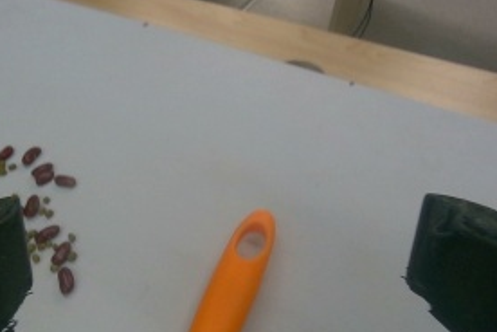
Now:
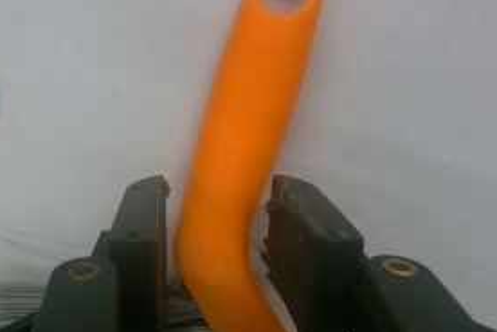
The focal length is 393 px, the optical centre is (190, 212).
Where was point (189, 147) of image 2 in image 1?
[188, 325]
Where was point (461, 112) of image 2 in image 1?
[353, 324]
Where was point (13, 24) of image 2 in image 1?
[96, 240]
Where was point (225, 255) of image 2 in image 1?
out of view
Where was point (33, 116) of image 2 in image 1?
[98, 295]
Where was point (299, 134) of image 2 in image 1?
[254, 326]
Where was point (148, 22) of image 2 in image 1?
[174, 248]
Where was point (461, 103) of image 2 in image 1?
[354, 318]
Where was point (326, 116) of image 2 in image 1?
[272, 317]
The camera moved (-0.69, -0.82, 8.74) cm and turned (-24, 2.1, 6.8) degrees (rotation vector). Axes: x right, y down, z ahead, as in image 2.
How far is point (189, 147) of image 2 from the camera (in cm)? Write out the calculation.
Same point in image 1: (188, 325)
Lens distortion: small
Corrected for the turn = (188, 325) rotated by (24, -2.1, -6.8) degrees = (177, 158)
Shift in x = 177 - 189 = -12 px
Pixels from centre = 177 - 190 = -13 px
Depth = (focal length * move right - pixels from centre * move ahead) / shift = (393 * (-0.69) - (-13) * 8.74) / (-12) = (-271.17 - (-113.62)) / (-12) = -157.55 / (-12) = 13.1 cm
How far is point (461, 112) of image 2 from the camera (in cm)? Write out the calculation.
Same point in image 1: (353, 324)
Lens distortion: small
Corrected for the turn = (353, 324) rotated by (24, -2.1, -6.8) degrees = (335, 138)
Shift in x = 335 - 461 = -126 px
Pixels from centre = 335 - 190 = 145 px
Depth = (focal length * move right - pixels from centre * move ahead) / shift = (393 * (-0.69) - 145 * 8.74) / (-126) = (-271.17 - 1267.3) / (-126) = -1538.47 / (-126) = 12.2 cm
